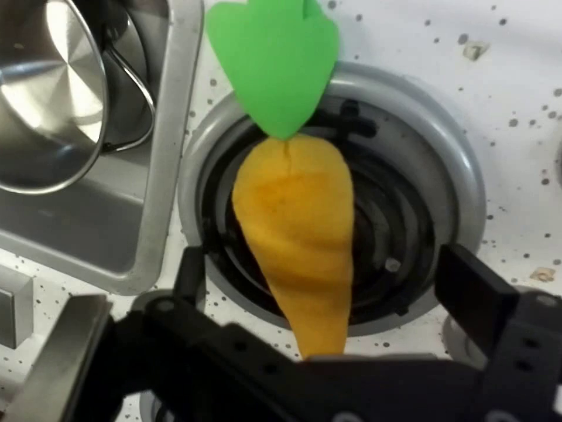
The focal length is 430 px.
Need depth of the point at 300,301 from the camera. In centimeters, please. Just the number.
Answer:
17.2
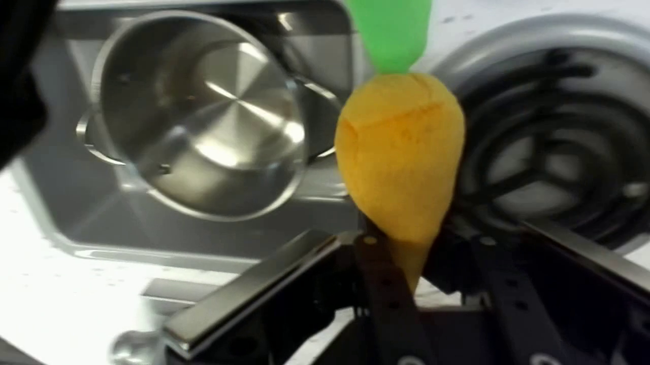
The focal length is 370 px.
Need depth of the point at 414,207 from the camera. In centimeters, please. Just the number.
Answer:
13.2
